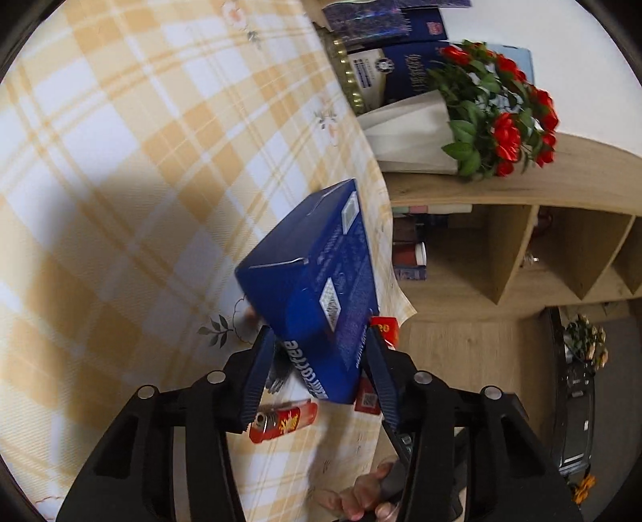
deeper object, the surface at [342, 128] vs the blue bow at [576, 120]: Can't see any blue bow
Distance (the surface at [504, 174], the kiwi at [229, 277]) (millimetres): Not visible
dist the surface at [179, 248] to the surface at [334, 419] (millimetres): 273
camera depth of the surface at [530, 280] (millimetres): 623
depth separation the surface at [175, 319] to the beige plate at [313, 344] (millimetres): Beige plate not visible
